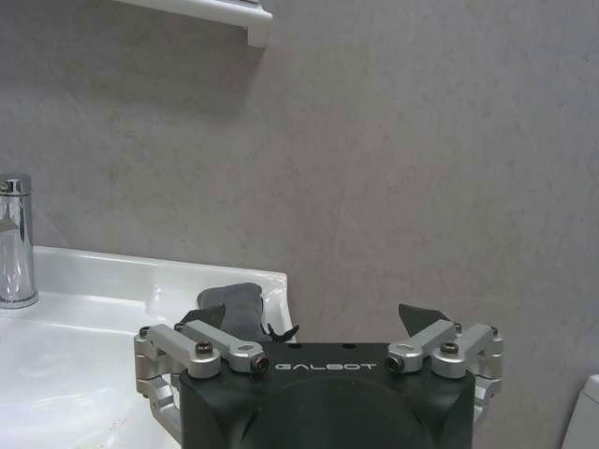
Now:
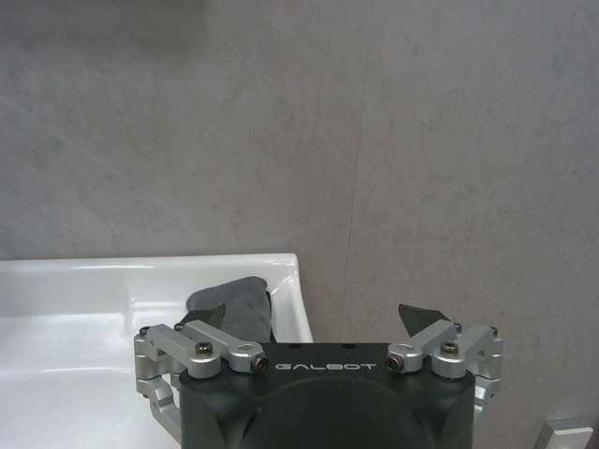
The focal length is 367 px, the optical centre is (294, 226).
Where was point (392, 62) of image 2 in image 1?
[369, 142]
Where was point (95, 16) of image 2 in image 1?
[174, 89]
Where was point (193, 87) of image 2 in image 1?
[229, 141]
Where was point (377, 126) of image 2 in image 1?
[356, 185]
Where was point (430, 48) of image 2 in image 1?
[395, 136]
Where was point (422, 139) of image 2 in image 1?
[388, 198]
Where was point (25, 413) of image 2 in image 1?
[63, 361]
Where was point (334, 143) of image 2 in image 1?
[323, 193]
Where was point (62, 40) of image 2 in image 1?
[149, 101]
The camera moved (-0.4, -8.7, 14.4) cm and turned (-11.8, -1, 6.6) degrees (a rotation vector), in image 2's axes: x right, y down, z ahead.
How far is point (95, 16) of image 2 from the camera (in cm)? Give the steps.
Match in image 1: (174, 89)
Lens distortion: small
Without the rotation = (174, 89) rotated by (11.8, 1, -6.6) degrees = (148, 12)
Parallax in x = 148 - 95 = 53 px
Pixels from centre = 148 - 294 = -146 px
Depth = (focal length · move right - pixels from centre · move ahead) / parallax = (367 · (-0.4) - (-146) · 14.4) / 53 = (-146.8 - (-2102.4)) / 53 = 1955.6 / 53 = 36.9 cm
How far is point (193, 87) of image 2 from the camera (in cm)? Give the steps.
Match in image 1: (229, 141)
Lens distortion: small
Without the rotation = (229, 141) rotated by (11.8, 1, -6.6) degrees = (217, 65)
Parallax in x = 217 - 193 = 24 px
Pixels from centre = 217 - 294 = -77 px
Depth = (focal length · move right - pixels from centre · move ahead) / parallax = (367 · (-0.4) - (-77) · 14.4) / 24 = (-146.8 - (-1108.8)) / 24 = 962 / 24 = 40.1 cm
